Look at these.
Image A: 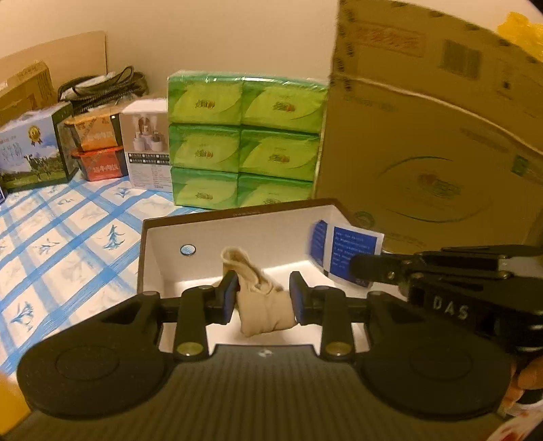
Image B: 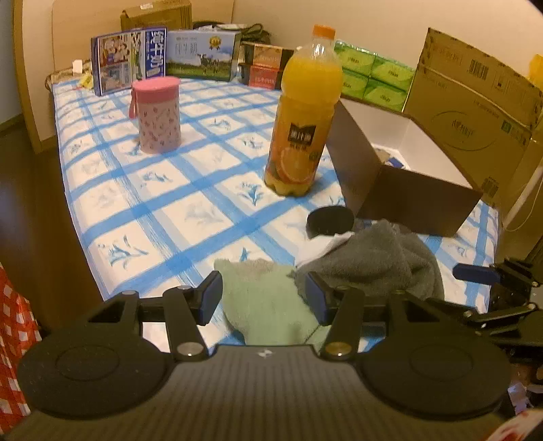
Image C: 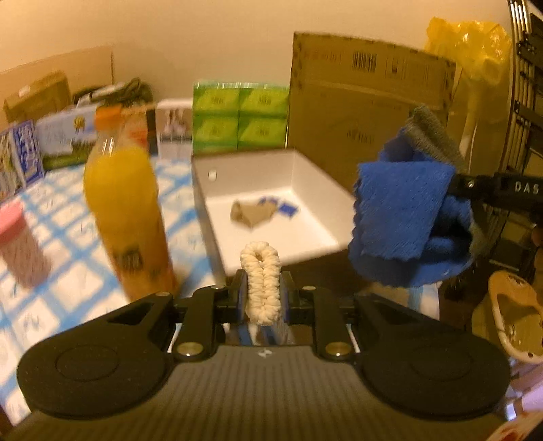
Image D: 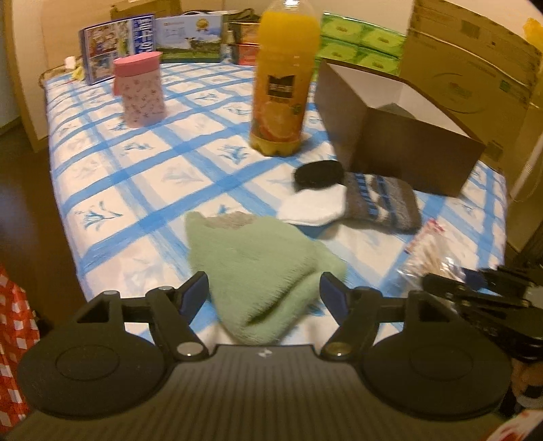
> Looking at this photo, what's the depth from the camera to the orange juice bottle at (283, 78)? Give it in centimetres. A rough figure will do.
Around 30 cm
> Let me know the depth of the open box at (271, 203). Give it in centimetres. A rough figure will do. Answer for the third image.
Around 56 cm
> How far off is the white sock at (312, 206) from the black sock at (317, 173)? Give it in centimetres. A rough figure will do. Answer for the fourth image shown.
Around 6 cm
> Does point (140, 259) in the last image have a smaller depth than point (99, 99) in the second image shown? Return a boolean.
True
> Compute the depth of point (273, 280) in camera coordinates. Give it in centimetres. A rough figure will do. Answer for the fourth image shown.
Around 18 cm
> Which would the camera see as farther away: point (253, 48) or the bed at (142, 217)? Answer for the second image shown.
Point (253, 48)
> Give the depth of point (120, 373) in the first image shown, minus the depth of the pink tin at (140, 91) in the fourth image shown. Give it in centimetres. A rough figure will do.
-33 cm
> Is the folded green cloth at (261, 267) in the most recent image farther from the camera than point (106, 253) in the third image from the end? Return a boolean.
False
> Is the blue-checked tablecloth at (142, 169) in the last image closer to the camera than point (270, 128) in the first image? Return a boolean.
True
